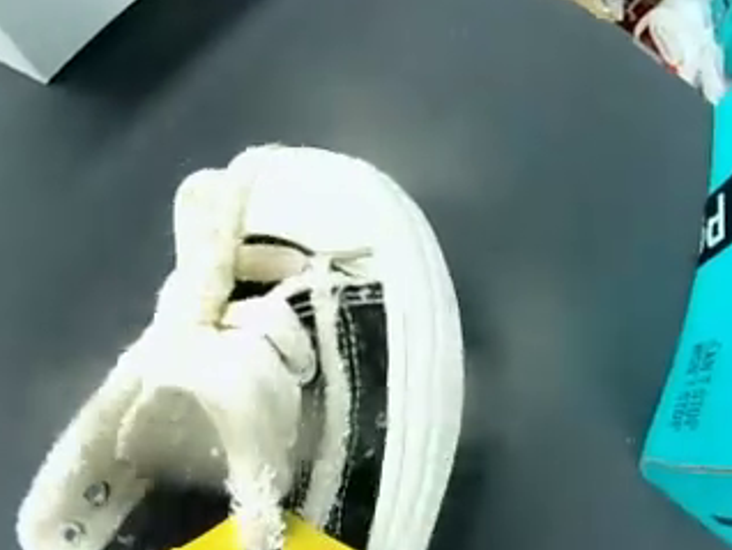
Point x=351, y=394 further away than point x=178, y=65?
No.

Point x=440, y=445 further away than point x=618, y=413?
No.

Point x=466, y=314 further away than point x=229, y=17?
No.

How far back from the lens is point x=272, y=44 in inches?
11 inches.

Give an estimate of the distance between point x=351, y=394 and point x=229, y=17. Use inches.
10 inches.

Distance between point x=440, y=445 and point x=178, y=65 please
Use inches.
10 inches.

